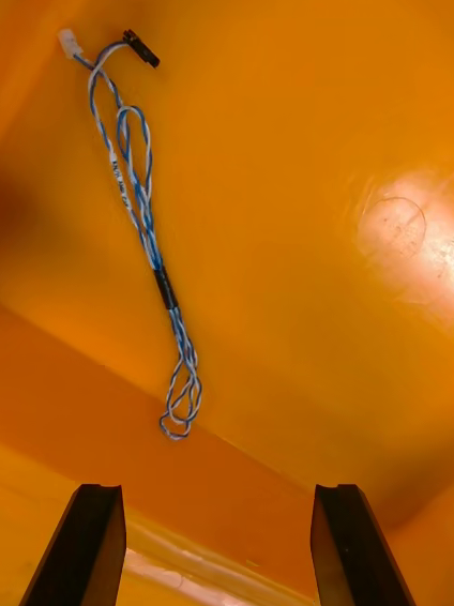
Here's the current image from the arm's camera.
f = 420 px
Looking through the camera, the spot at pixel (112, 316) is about 193 mm away.
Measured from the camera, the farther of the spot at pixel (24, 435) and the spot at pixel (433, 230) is the spot at pixel (433, 230).
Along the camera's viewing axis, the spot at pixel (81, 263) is 182 mm out.
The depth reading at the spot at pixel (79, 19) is 146 mm.
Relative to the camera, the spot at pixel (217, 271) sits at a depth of 188 mm.
